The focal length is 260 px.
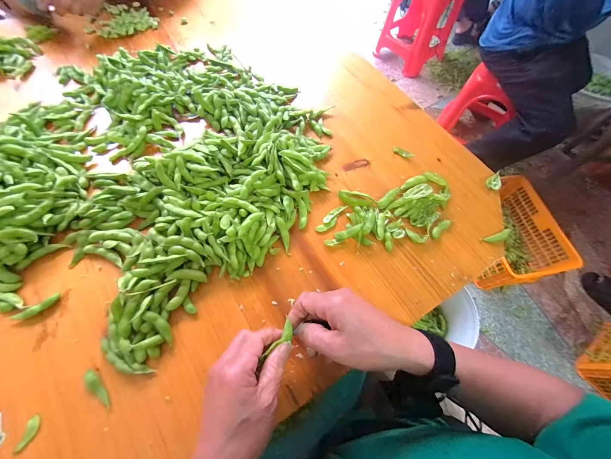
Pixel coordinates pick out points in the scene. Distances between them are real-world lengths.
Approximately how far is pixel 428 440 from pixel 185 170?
0.450 meters

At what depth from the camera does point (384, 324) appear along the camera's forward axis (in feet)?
0.844

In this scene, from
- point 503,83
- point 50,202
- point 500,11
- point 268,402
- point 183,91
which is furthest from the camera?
point 503,83

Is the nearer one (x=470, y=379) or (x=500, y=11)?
(x=470, y=379)

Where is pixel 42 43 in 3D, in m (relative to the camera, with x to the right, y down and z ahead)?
(-0.610, -0.431, 0.600)

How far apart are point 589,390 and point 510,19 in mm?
1473

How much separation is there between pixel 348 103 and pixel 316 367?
493 mm

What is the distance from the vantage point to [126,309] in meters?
0.318

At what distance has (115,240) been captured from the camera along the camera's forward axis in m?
0.371

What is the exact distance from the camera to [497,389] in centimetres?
24.7

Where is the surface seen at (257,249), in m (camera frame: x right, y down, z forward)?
(-0.068, 0.029, 0.372)

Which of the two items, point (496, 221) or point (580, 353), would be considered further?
point (580, 353)

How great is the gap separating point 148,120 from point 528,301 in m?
1.541

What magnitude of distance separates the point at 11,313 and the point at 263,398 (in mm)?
353

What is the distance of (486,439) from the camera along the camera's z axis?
235 millimetres

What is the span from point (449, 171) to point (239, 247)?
15.32 inches

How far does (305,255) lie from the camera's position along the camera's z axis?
38.4cm

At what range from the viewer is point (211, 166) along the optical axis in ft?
1.363

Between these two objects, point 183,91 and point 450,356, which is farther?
point 183,91

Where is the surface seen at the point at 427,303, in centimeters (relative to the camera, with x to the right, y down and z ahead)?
(16.8, 10.2, 35.7)

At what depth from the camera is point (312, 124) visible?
0.496 m

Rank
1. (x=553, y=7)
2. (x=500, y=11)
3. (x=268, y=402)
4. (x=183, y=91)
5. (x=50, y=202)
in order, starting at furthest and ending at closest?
(x=500, y=11), (x=553, y=7), (x=183, y=91), (x=50, y=202), (x=268, y=402)

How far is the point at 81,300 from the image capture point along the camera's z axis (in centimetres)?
34.3
